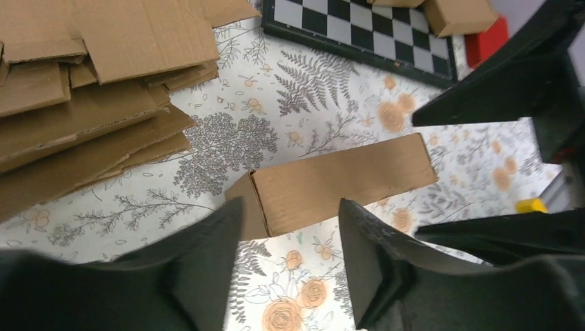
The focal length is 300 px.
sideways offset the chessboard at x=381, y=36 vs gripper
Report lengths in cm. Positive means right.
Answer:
12.4
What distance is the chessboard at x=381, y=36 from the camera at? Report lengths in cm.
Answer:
41.4
